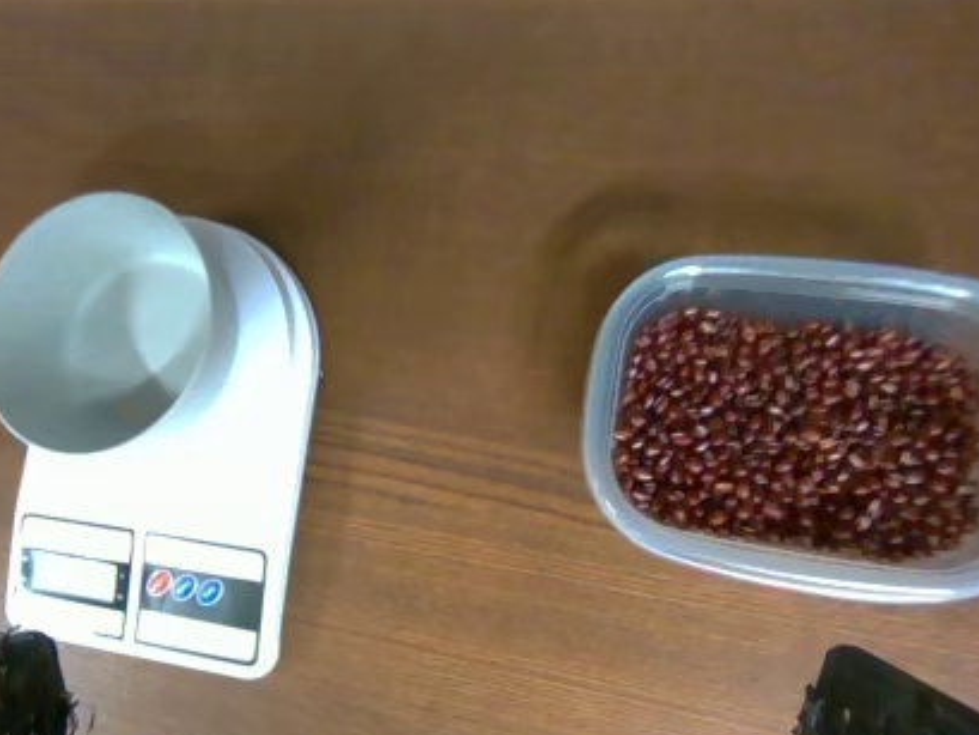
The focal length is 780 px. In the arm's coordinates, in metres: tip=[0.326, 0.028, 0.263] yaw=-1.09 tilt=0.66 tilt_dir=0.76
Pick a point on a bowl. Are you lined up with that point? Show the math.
Bowl: pixel (944, 310)
Spot straight below the gripper: (573, 589)
Error right in the picture ≈ 0.141 m
Error up in the picture ≈ 0.104 m
Picture right, in the arm's axes = (cos(yaw), sin(yaw)) = (cos(-1.09), sin(-1.09)) = (0.462, -0.887)
Picture up, in the arm's axes = (-sin(yaw), cos(yaw)) = (0.887, 0.462)
Move = error right * picture right + error up * picture up = 0.141 * (0.462, -0.887) + 0.104 * (0.887, 0.462) = (0.157, -0.077) m
Target = tip + move = (0.326, 0.028) + (0.157, -0.077) = (0.483, -0.049) m
Distance to move = sqrt(0.157^2 + (-0.077)^2) = 0.175 m
Lined up (within 0.02 m)? 0.175 >= 0.02, so no
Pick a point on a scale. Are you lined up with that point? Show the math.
Scale: pixel (156, 520)
Spot straight below the gripper: (573, 589)
Error right in the picture ≈ -0.204 m
Error up in the picture ≈ 0.031 m
Picture right, in the arm's axes = (cos(yaw), sin(yaw)) = (cos(-1.09), sin(-1.09)) = (0.462, -0.887)
Picture up, in the arm's axes = (-sin(yaw), cos(yaw)) = (0.887, 0.462)
Move = error right * picture right + error up * picture up = -0.204 * (0.462, -0.887) + 0.031 * (0.887, 0.462) = (-0.067, 0.195) m
Target = tip + move = (0.326, 0.028) + (-0.067, 0.195) = (0.259, 0.223) m
Distance to move = sqrt((-0.067)^2 + 0.195^2) = 0.206 m
Lined up (within 0.02 m)? 0.206 >= 0.02, so no
